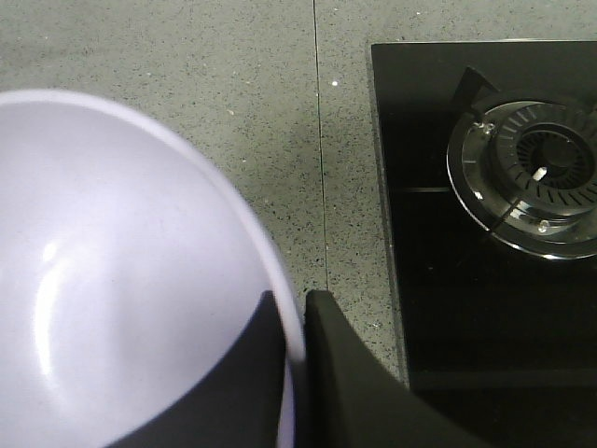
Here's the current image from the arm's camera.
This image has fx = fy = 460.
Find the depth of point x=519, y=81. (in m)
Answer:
0.488 m
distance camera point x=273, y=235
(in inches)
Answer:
16.4 in
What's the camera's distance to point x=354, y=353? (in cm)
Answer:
8.6 cm
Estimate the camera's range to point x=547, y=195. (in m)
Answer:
0.395 m
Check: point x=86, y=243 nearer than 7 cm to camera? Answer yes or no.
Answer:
no
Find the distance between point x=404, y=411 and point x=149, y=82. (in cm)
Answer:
49.4 cm
